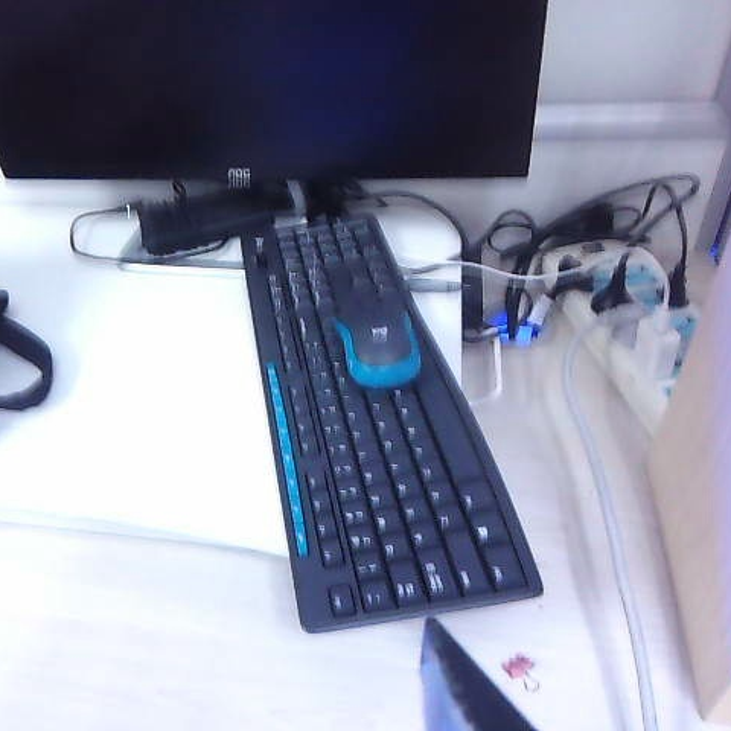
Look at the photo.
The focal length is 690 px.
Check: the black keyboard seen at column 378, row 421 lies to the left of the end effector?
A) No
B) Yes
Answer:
A
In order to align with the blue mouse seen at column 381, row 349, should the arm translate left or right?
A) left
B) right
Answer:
B
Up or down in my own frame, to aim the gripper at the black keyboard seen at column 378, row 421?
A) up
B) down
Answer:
B
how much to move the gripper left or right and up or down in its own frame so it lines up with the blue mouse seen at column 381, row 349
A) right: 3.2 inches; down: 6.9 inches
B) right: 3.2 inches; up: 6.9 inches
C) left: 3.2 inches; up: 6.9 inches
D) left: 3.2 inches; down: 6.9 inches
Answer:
A
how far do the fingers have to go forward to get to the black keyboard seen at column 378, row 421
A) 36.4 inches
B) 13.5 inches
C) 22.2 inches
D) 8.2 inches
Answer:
B
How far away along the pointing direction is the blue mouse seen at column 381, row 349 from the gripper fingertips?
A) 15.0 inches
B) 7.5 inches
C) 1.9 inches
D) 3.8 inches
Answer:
A
